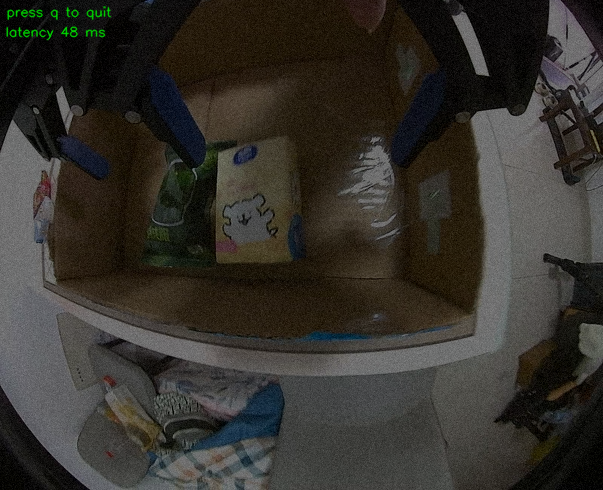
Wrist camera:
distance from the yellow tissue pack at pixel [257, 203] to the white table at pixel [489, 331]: 26.6 centimetres
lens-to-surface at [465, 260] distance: 9.8 centimetres
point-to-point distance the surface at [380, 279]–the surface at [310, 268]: 5.9 centimetres
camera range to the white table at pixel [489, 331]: 17.1 centimetres
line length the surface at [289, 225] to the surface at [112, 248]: 22.2 centimetres
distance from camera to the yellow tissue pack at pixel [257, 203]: 15.7 centimetres
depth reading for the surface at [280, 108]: 20.8 centimetres
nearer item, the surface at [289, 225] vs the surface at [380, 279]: the surface at [289, 225]
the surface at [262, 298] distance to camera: 14.2 centimetres
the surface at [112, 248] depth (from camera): 20.8 centimetres
